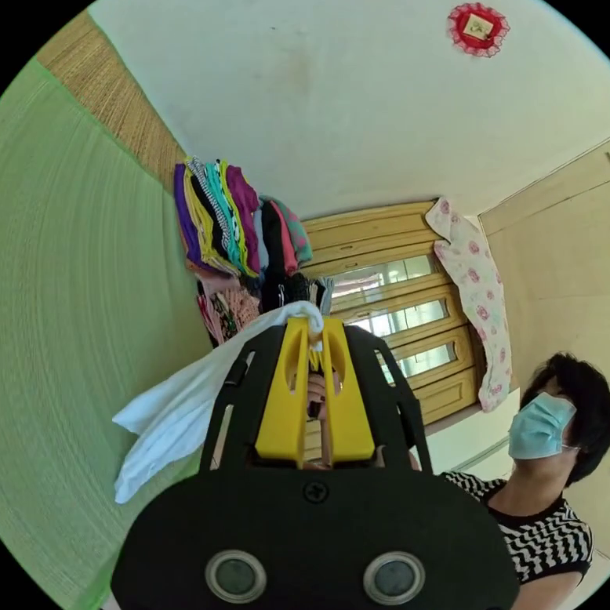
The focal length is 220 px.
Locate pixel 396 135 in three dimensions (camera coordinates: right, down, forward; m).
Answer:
(0.554, -1.087, 1.094)

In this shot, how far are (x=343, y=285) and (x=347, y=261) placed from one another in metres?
0.227

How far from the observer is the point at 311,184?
5.064 feet

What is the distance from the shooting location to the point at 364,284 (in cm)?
201.6

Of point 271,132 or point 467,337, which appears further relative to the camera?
point 467,337

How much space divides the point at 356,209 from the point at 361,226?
21.5 centimetres

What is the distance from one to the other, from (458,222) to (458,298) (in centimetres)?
87.1

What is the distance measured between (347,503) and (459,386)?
259.4 centimetres

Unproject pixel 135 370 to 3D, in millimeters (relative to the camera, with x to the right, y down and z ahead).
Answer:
(-384, 137, 397)

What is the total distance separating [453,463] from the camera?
1.771 metres

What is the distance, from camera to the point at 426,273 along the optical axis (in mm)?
2023

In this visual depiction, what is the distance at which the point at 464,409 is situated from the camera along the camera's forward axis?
74.17 inches

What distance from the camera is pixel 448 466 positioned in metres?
1.772

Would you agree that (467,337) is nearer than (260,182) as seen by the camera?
No

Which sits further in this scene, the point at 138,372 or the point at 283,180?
the point at 283,180

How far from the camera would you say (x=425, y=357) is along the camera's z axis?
1975 millimetres

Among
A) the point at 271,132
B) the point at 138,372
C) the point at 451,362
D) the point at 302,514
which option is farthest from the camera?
the point at 451,362

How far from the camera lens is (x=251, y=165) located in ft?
3.906

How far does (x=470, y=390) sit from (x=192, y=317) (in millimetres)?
2629

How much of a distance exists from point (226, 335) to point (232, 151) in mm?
997

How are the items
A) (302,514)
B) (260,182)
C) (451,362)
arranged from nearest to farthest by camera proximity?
(302,514)
(260,182)
(451,362)

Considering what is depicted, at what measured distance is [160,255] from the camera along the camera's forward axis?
61.7 centimetres

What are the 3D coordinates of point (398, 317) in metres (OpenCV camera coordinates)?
(0.892, 0.113, 1.989)
